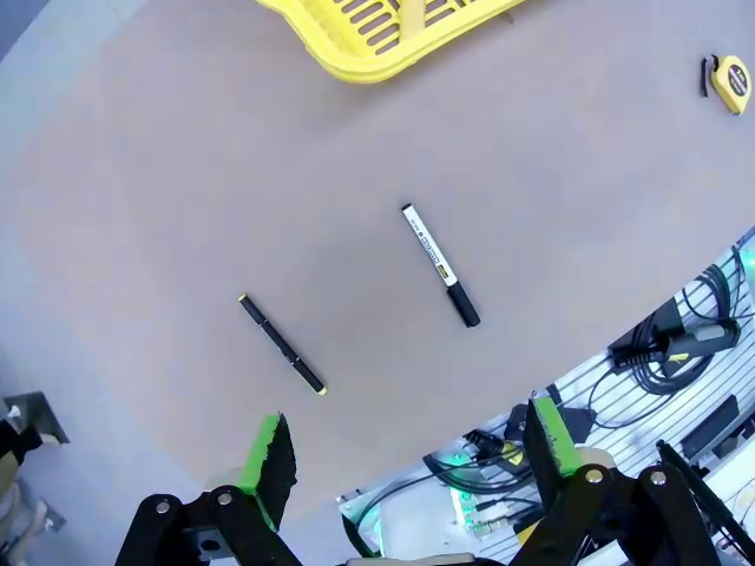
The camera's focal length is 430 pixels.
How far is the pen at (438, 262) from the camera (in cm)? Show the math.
Physical size ≈ 13.7 cm
Edges: (407, 205), (474, 326)
Size in the image = √((474 − 407)² + (326 − 205)²) = 138 px
Distance = focal length × physical size ÷ size in the image = 430 × 13.7 ÷ 138 = 42.7 cm
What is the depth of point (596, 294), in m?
0.424
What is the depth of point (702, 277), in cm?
56.2
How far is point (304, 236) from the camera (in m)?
0.402
